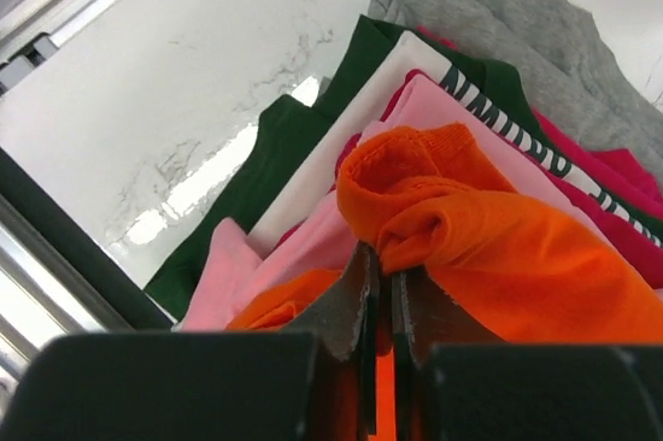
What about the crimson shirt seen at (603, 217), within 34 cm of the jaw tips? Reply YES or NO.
YES
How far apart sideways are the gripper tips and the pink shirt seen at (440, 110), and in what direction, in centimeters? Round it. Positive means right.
+2
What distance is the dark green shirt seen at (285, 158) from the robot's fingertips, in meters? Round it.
0.13
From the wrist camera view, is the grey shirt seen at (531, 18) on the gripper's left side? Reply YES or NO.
NO
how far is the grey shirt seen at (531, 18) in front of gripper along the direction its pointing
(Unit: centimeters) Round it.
18
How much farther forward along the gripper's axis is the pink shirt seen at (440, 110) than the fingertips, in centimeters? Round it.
7
